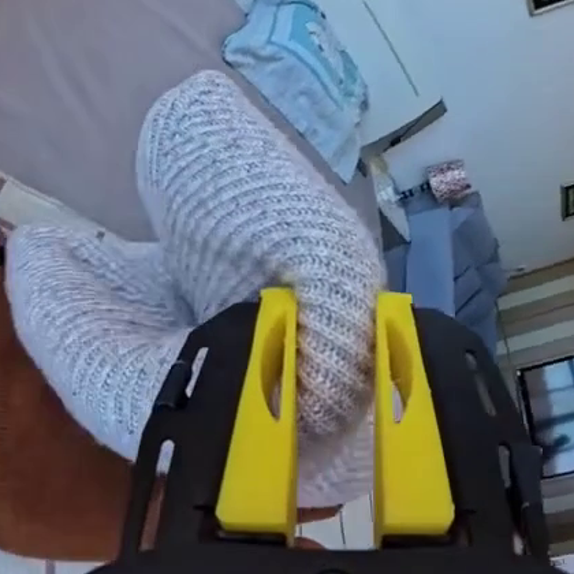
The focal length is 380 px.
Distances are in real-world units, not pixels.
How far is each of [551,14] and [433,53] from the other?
27.63 inches

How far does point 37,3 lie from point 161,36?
37.1cm

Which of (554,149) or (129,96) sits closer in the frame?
(129,96)

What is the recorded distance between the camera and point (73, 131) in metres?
0.638

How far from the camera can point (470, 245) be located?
2.836 metres

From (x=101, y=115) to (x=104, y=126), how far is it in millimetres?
28

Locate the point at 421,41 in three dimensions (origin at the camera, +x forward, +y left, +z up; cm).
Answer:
(163.7, -65.7, 124.4)

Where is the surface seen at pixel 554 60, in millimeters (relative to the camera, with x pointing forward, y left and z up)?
(1638, -1500, 1313)

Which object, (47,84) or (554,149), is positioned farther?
(554,149)

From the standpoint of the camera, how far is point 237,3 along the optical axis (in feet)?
4.449

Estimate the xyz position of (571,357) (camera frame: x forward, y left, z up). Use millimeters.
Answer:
(3541, -3189, -790)

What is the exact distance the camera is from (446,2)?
1.440 metres

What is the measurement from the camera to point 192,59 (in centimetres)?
100.2

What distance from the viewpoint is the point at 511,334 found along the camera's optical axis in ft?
13.085

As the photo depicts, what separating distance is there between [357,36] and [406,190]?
1.230m

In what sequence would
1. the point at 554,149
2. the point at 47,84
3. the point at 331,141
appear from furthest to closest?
the point at 554,149 > the point at 331,141 > the point at 47,84

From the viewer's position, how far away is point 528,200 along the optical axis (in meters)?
2.797

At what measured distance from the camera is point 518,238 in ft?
10.872

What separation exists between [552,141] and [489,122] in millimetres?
594

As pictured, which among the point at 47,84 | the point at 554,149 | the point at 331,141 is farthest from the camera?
the point at 554,149

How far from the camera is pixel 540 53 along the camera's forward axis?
161.6 cm

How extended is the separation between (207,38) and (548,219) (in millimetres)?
3338
